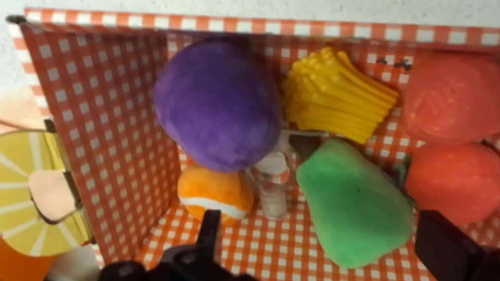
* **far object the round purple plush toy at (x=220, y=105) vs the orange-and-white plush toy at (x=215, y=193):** The orange-and-white plush toy
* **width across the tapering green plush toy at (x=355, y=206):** 7.8 centimeters
